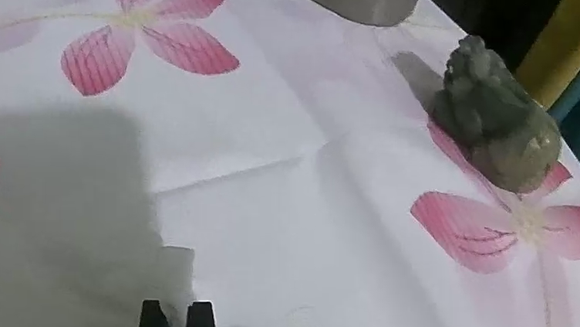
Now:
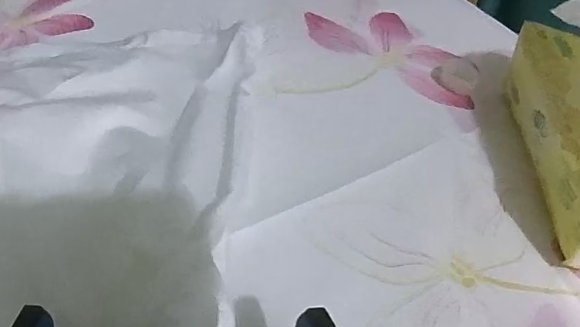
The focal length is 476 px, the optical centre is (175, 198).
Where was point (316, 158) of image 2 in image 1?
out of view
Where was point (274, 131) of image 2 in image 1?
out of view
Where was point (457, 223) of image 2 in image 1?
out of view
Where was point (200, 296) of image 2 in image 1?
out of view
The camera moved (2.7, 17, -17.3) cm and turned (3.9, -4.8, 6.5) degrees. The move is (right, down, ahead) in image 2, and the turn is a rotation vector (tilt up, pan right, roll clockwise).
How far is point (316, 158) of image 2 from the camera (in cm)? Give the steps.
Match in image 1: out of view, so can't triangulate
Depth ≈ 19.8 cm
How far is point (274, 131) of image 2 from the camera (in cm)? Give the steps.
Match in image 1: out of view, so can't triangulate
Depth ≈ 21.2 cm
